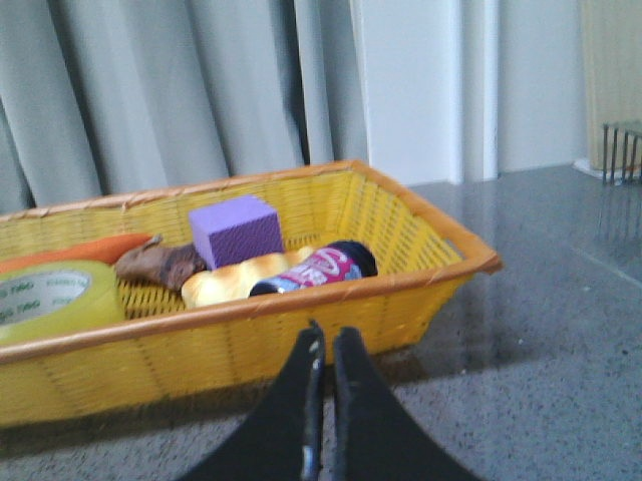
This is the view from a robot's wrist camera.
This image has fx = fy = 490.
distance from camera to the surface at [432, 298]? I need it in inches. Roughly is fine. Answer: About 10 in.
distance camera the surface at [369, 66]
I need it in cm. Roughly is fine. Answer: About 64 cm.
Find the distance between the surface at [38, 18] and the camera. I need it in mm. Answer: About 549 mm.
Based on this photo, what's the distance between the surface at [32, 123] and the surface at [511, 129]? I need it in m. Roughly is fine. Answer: About 0.60 m.
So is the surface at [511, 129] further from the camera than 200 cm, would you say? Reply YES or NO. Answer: NO.
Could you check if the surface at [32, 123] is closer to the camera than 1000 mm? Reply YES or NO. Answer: YES.
